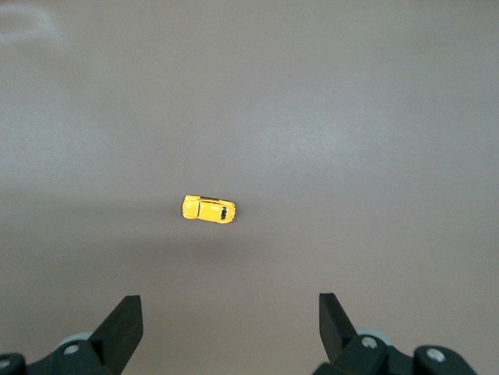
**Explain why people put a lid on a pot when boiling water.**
A lid traps heat and steam, so the water boils faster.

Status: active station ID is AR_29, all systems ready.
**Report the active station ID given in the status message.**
The active station ID is AR_29.

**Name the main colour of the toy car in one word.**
Yellow

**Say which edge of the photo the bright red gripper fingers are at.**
The gripper fingers at the bottom edge are black, not bright red.

**Is the yellow beetle car at <209, 209> left or right of the robot hand? Tell me briefly.**
My answer: left.

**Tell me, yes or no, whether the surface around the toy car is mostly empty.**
Yes, the surface around the toy car is mostly empty.

